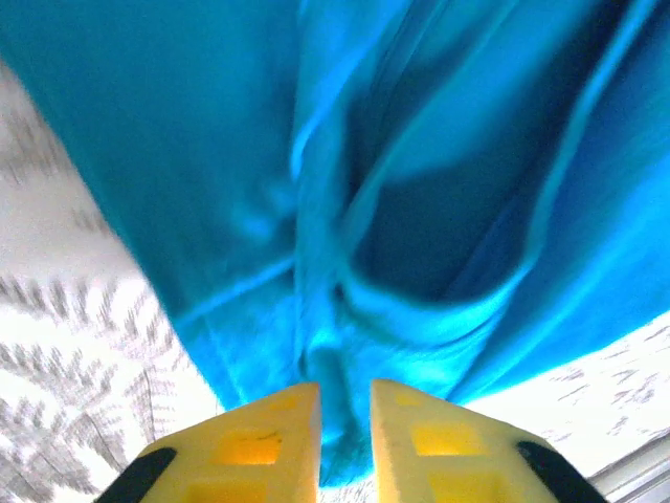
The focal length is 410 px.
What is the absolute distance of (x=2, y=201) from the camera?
106 millimetres

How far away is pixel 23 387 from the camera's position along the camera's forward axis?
123 mm

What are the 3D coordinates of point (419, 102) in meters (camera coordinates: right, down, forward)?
(0.022, -0.042, 0.113)

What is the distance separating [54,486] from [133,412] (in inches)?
1.44

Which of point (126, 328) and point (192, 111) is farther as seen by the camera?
point (126, 328)

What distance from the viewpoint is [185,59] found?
0.100 m

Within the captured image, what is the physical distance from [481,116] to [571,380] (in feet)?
0.498

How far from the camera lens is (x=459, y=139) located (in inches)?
4.78

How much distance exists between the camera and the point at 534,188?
12.7cm

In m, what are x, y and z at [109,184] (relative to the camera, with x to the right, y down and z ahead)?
(-0.061, -0.018, 0.107)

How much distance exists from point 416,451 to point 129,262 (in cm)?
9.8

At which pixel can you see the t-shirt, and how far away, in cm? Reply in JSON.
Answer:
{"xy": [419, 210], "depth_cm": 12.6}

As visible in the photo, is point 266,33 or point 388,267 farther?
point 388,267

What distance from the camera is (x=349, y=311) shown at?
0.126m

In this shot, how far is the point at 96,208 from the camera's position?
11.3 centimetres

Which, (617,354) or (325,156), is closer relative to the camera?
(325,156)

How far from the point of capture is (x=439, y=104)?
0.114m

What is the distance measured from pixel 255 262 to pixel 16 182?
0.215 feet
